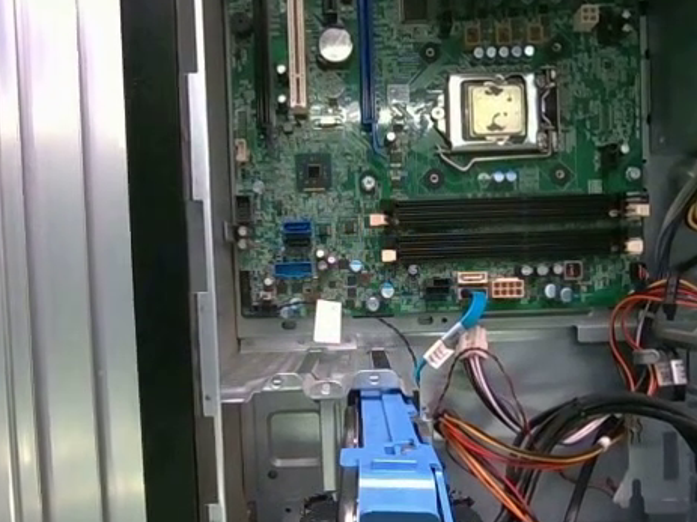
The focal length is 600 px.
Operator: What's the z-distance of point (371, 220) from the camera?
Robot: About 35.6 centimeters.
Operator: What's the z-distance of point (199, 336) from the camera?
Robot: About 20.8 centimeters.
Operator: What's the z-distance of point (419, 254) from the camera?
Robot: About 35.5 centimeters.
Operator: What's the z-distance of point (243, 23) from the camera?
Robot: About 36.0 centimeters.
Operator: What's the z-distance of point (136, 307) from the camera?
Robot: About 20.3 centimeters.
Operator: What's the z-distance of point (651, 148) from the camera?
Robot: About 36.4 centimeters.
